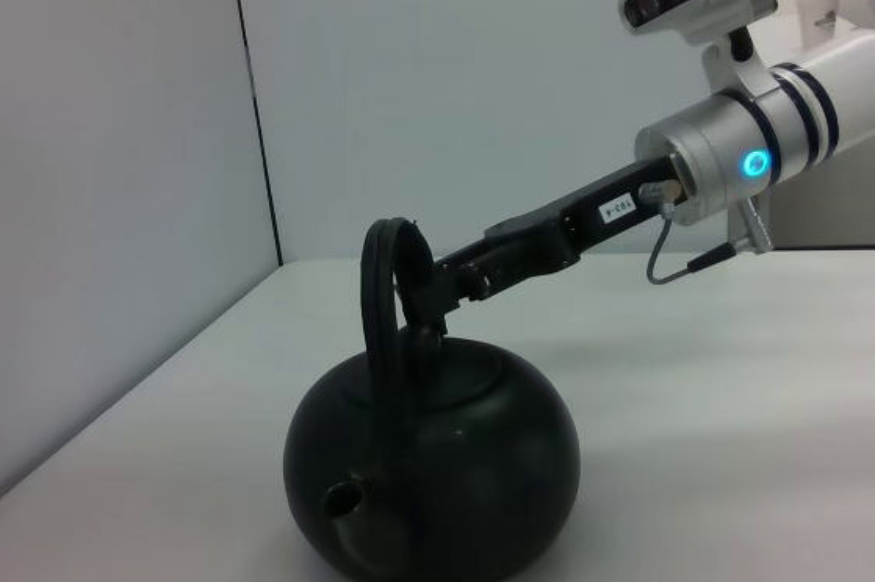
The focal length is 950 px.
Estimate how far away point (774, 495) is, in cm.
45.5
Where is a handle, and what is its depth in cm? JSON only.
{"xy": [396, 249], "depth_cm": 41.4}
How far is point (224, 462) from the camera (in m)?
0.557
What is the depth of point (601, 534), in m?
0.443
